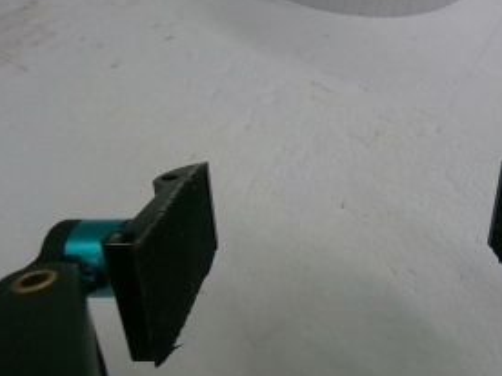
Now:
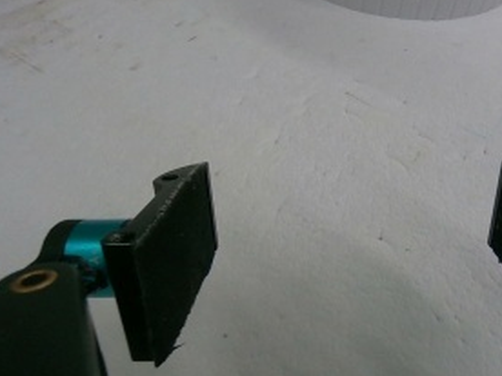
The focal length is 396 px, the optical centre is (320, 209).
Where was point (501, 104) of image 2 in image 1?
[452, 89]
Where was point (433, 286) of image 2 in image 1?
[389, 244]
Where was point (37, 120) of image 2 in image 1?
[24, 114]
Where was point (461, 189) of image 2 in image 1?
[415, 163]
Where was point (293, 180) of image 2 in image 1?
[263, 159]
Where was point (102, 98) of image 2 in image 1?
[85, 93]
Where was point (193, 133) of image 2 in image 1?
[171, 121]
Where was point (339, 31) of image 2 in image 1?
[305, 29]
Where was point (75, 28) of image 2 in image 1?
[58, 31]
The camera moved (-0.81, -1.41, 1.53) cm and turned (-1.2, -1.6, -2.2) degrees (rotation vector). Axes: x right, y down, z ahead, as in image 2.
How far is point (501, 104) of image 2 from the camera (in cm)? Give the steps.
Same point in image 1: (452, 89)
Lens distortion: small
Corrected for the turn = (452, 89) rotated by (1.2, 1.6, 2.2) degrees = (470, 84)
Disparity in x = 470 - 501 = -31 px
Pixels from centre = 470 - 320 = 150 px
Depth = (focal length * move right - pixels from centre * move ahead) / disparity = (396 * (-0.81) - 150 * 1.53) / (-31) = (-320.76 - 229.5) / (-31) = -550.26 / (-31) = 17.8 cm
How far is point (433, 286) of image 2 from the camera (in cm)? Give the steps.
Same point in image 1: (389, 244)
Lens distortion: small
Corrected for the turn = (389, 244) rotated by (1.2, 1.6, 2.2) degrees = (399, 239)
Disparity in y = 239 - 286 = -47 px
Pixels from centre = 239 - 209 = 30 px
Depth = (focal length * move down - pixels from centre * move ahead) / disparity = (396 * (-1.41) - 30 * 1.53) / (-47) = (-558.36 - 45.9) / (-47) = -604.26 / (-47) = 12.9 cm
